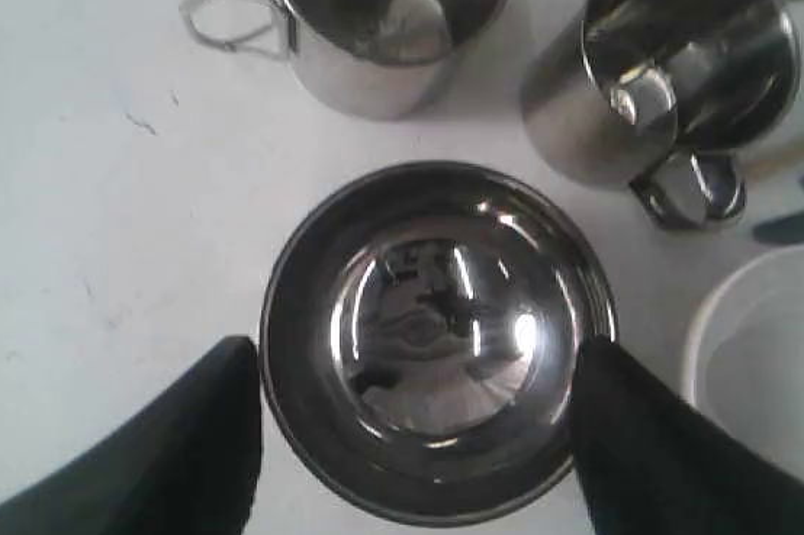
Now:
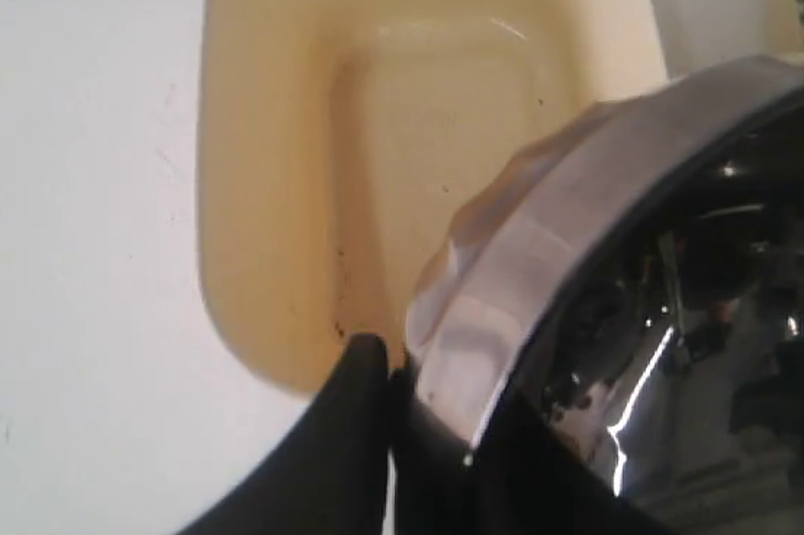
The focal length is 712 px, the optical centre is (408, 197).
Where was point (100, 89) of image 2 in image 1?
out of view
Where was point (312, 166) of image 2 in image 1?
out of view
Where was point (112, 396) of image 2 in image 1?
out of view
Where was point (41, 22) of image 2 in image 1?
out of view
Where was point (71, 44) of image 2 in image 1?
out of view
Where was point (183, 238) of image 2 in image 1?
out of view
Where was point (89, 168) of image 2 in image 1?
out of view
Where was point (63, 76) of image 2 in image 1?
out of view
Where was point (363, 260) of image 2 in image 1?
out of view
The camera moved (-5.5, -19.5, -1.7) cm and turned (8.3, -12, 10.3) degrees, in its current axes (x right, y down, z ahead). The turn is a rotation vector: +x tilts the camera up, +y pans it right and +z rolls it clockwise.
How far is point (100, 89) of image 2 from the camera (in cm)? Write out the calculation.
Match in image 1: out of view, so can't triangulate
Depth by eye: about 46.7 cm
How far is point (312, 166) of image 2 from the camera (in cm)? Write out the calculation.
Match in image 1: out of view, so can't triangulate
Depth by eye: about 40.5 cm
